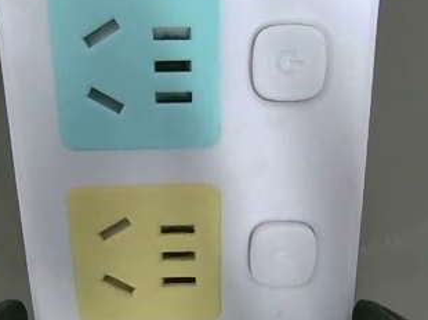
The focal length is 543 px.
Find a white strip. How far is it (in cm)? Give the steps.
Location: (308, 151)
Edges: (24, 233), (359, 233)
Apparent size = 359 - 24 = 335 px
True size ~ 7.3 cm
Distance = focal length * true size / apparent size = 543 * 7.3 / 335 = 11.8 cm
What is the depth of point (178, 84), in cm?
10.7
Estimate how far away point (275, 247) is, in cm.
11.8
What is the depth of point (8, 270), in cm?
15.9
